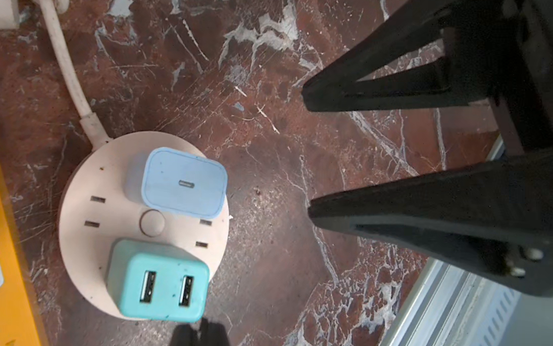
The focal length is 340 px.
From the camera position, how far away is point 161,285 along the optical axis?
14.4cm

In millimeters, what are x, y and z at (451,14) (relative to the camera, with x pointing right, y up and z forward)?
(60, 54, 135)

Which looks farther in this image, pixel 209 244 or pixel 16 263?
pixel 209 244

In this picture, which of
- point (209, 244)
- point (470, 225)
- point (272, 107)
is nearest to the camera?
point (470, 225)

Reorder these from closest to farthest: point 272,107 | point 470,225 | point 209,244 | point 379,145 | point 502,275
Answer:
point 470,225, point 502,275, point 209,244, point 272,107, point 379,145

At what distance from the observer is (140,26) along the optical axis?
0.210m

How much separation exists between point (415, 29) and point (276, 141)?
5.88 inches

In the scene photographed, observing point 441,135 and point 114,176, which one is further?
point 441,135

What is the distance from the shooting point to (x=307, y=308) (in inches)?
11.37

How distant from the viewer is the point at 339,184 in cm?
31.4

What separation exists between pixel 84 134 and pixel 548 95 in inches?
8.21

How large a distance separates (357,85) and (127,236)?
0.459 feet

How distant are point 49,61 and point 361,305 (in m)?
0.303

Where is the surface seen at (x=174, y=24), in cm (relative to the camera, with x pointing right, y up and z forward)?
(-7.3, 9.9, 22.5)

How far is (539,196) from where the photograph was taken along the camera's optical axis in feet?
0.335

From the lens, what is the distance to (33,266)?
0.172 m

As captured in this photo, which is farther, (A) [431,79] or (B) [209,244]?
(B) [209,244]

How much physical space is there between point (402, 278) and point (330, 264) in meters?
0.089

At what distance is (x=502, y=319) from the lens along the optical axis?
0.441 metres

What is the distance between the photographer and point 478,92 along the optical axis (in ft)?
0.569

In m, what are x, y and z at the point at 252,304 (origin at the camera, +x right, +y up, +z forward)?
(-0.021, -0.090, 0.259)

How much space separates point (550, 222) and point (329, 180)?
208mm

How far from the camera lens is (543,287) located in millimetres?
134
